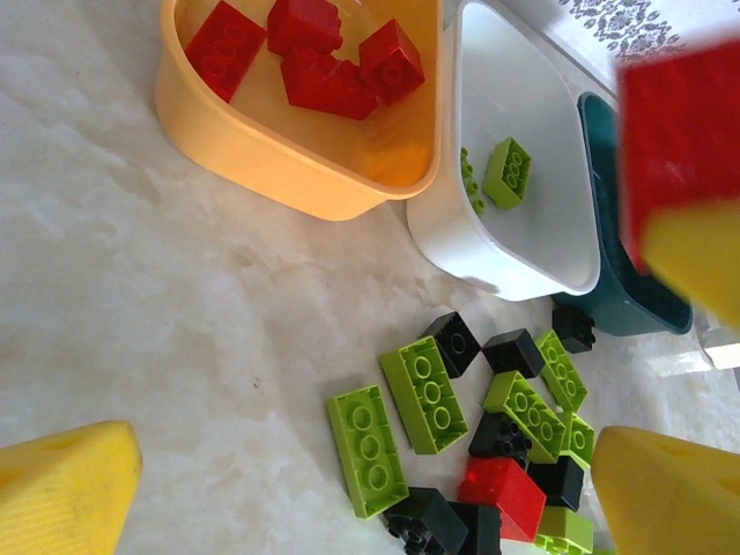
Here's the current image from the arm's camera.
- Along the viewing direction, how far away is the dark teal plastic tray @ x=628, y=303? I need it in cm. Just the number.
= 37.3
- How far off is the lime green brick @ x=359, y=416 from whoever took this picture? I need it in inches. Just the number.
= 9.9
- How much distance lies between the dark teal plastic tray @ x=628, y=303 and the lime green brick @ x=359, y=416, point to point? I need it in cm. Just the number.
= 25.9
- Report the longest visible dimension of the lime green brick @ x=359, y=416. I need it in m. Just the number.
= 0.063
